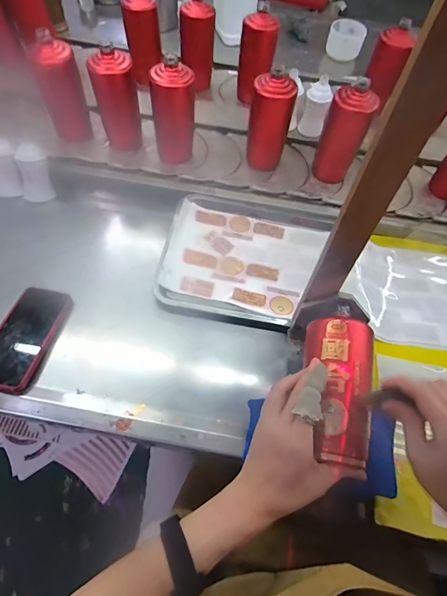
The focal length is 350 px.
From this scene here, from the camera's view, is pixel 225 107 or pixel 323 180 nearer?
pixel 323 180

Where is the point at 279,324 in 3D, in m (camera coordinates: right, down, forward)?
(0.092, 0.043, 0.573)

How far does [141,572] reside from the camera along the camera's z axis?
34.2 cm

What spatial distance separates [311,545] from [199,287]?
1.374ft

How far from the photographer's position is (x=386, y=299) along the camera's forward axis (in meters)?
0.629

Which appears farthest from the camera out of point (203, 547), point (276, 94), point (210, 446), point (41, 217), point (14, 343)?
point (41, 217)

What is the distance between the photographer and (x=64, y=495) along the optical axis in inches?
40.29

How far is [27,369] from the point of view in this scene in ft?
1.645

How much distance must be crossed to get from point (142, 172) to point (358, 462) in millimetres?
669

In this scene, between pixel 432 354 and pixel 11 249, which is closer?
pixel 432 354

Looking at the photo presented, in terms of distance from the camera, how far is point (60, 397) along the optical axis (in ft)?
1.613

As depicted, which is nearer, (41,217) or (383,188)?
(383,188)

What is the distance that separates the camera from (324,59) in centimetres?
114.4

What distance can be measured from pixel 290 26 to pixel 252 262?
3.017 feet

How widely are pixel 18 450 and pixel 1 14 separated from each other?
103.8 centimetres

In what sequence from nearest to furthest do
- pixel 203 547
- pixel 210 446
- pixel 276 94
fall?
pixel 203 547 → pixel 210 446 → pixel 276 94

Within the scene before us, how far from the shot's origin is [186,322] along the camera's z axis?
0.576 meters

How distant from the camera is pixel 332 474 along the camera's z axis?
371 millimetres

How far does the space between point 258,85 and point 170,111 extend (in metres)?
0.174

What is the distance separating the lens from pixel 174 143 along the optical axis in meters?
0.728

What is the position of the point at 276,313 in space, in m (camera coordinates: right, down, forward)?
(0.091, 0.026, 0.595)

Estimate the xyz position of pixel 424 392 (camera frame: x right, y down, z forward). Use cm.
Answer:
(19.6, 9.3, 33.8)

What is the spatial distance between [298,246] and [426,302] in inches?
10.02
